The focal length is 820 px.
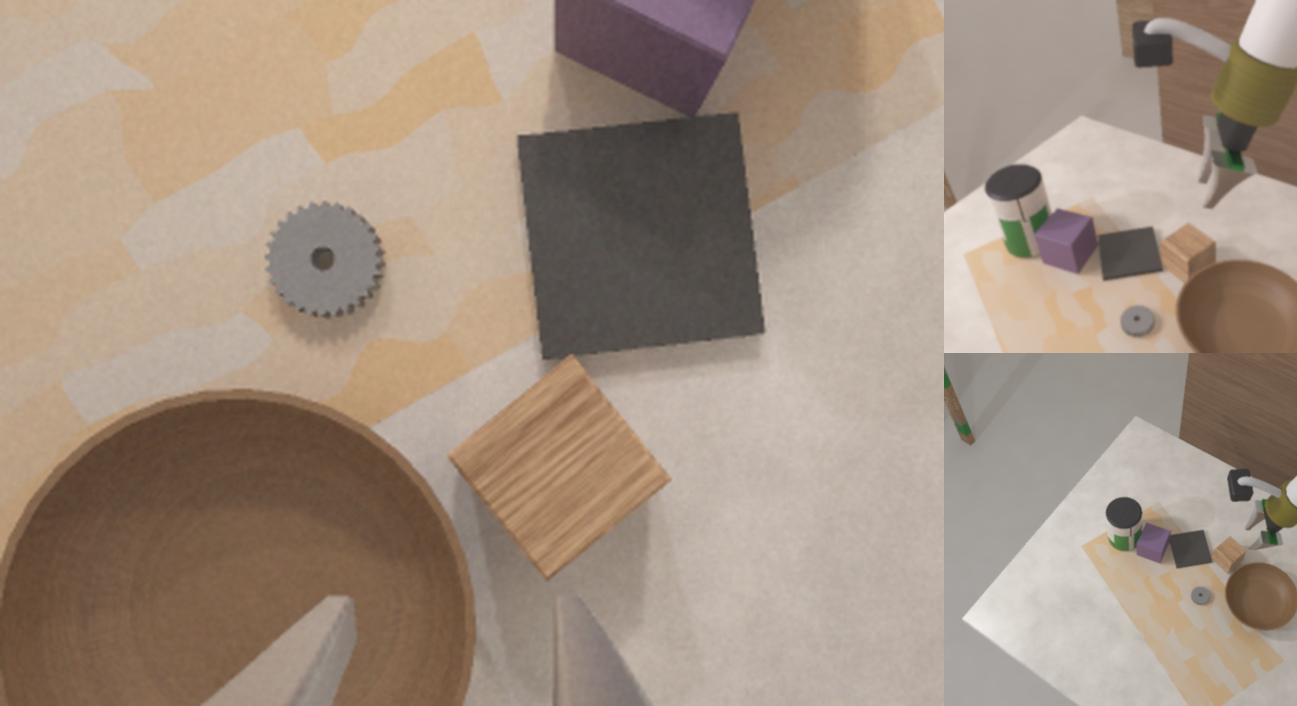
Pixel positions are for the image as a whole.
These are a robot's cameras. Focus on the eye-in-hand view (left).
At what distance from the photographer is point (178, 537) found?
29.2cm

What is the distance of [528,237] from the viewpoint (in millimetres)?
288

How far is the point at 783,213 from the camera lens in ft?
0.918

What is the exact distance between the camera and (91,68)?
0.999 feet

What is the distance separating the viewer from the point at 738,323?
273mm

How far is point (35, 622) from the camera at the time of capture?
27.3cm

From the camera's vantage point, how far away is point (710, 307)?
0.274m

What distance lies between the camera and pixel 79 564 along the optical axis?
0.281 metres
